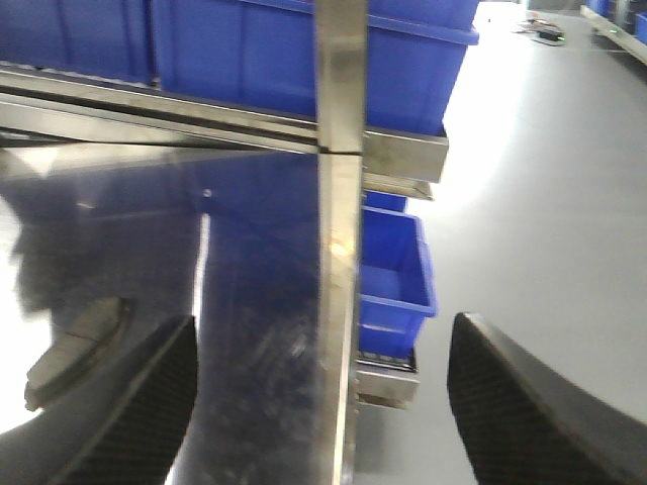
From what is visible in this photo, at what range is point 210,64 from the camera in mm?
750

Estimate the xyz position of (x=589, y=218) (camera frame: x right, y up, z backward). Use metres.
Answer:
(0.984, 0.028, -1.883)

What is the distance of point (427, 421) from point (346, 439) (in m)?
0.944

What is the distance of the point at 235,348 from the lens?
1.368 ft

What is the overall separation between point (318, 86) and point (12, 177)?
0.408m

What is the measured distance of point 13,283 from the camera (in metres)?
0.479

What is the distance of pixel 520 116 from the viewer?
2.640 meters

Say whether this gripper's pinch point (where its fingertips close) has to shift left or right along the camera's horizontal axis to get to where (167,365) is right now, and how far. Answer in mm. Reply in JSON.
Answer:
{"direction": "left", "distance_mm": 30}

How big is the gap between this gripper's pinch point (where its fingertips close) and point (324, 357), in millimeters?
297

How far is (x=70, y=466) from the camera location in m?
0.062

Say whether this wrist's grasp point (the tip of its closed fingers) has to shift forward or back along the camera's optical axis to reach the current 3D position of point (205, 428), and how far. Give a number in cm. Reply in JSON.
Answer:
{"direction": "forward", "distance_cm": 23.6}

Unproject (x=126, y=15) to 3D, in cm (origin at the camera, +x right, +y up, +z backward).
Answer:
(-29.4, 31.4, -75.3)

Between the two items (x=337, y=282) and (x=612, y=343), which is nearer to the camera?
(x=337, y=282)

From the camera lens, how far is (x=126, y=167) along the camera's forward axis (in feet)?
2.200

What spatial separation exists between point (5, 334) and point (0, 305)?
0.041 meters

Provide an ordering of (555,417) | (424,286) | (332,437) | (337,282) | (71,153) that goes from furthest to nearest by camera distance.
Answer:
(424,286), (71,153), (337,282), (332,437), (555,417)

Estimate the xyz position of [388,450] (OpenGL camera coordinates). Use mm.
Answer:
(146, -514, -1158)

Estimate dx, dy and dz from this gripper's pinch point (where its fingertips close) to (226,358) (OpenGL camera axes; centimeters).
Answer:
(-7.9, -7.7, -28.8)

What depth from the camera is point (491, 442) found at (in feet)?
0.312

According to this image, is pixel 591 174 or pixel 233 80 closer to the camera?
pixel 233 80

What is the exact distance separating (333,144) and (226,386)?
405 millimetres

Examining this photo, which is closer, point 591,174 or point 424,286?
point 424,286

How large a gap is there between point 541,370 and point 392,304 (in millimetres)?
1062

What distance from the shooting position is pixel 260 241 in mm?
537

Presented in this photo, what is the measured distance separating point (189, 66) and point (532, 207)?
1.563 metres

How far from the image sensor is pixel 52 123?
2.366 feet

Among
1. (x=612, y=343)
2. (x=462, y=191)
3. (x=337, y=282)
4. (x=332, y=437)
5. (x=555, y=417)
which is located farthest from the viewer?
(x=462, y=191)
